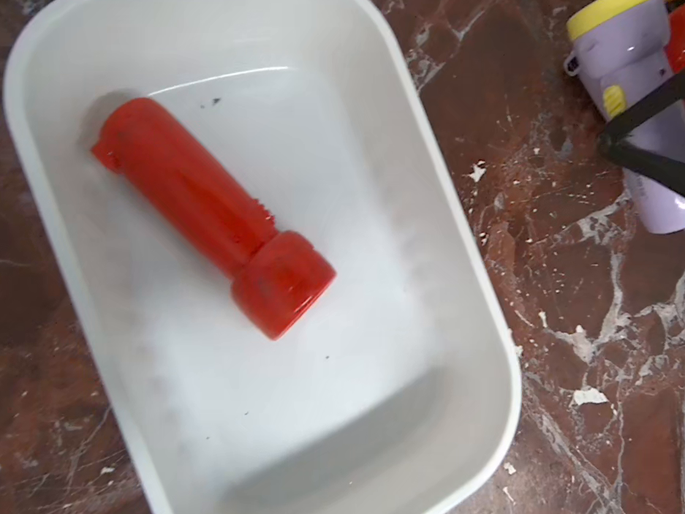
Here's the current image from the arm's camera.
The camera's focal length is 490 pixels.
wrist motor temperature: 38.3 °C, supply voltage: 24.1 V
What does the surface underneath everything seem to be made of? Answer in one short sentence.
It looks like polished stone, such as marble.

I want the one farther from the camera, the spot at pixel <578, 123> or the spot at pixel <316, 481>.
spot at pixel <578, 123>

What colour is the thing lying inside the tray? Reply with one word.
Red

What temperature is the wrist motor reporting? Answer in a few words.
38.3 °C

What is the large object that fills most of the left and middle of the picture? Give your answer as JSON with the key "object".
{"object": "tray"}

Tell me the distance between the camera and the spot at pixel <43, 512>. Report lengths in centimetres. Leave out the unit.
23.5

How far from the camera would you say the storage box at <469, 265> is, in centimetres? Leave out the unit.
23.6

